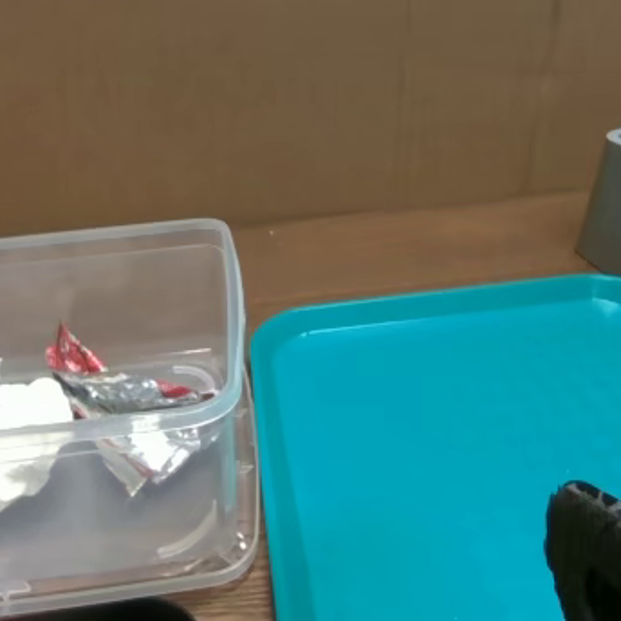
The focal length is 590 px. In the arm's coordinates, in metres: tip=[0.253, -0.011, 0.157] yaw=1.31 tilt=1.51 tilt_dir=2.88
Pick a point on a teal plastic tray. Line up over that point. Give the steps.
Teal plastic tray: at (455, 398)
Going straight down, the gripper lands: below the image
Gap right in the image ≈ 0.105 m
Gap up in the image ≈ 0.216 m
Image right, in the arm's axes = (cos(yaw), sin(yaw)) = (cos(1.31), sin(1.31)) = (0.258, 0.966)
Image up, in the arm's axes = (-sin(yaw), cos(yaw)) = (-0.966, 0.258)
Move = gap right · image right + gap up · image up = 0.105 · (0.258, 0.966) + 0.216 · (-0.966, 0.258) = (-0.182, 0.157) m
New position = tip + move = (0.253, -0.011) + (-0.182, 0.157) = (0.071, 0.146) m
Distance to move = √((-0.182)² + 0.157²) = 0.240 m
Lined up before the move (within 0.02 m)? 0.240 ≥ 0.02, so no
